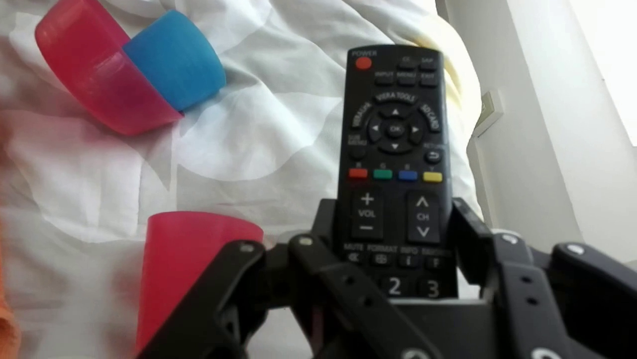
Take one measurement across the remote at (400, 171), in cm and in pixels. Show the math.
True size ~ 4.6 cm
Opposite edges: (339, 175), (450, 169)
Apparent size = sqrt((450 - 339)**2 + (175 - 169)**2) = 111 px
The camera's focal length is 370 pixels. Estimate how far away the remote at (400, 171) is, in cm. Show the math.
Depth = focal length * true size / apparent size = 370 * 4.6 / 111 = 15.3 cm
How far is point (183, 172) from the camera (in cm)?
30.4
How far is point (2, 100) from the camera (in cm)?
29.8
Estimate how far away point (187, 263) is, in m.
0.22
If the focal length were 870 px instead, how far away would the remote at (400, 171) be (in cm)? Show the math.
Depth = focal length * true size / apparent size = 870 * 4.6 / 111 = 36.1 cm
